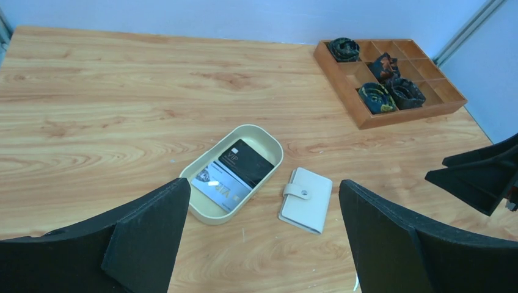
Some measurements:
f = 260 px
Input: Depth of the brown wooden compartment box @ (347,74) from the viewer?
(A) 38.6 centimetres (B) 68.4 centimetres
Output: B
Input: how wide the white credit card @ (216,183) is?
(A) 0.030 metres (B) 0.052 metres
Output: B
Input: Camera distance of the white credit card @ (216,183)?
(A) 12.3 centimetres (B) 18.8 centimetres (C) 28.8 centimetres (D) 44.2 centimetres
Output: D
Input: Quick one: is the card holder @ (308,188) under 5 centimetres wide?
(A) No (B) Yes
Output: A
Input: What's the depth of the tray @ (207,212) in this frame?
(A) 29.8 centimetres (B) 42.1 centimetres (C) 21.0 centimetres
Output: B
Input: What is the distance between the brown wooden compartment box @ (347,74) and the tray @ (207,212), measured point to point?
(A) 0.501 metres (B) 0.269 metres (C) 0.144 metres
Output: A
